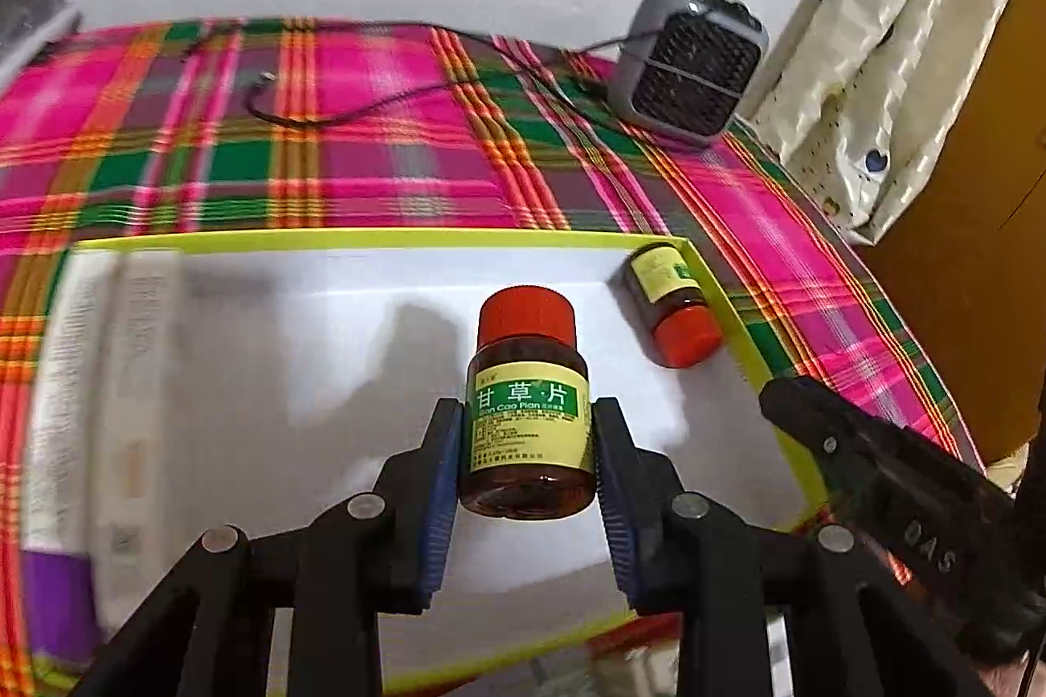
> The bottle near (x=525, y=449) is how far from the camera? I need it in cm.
The bottle near (x=525, y=449) sits about 9.8 cm away.
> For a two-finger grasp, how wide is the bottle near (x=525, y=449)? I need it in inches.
Probably around 1.1 in.
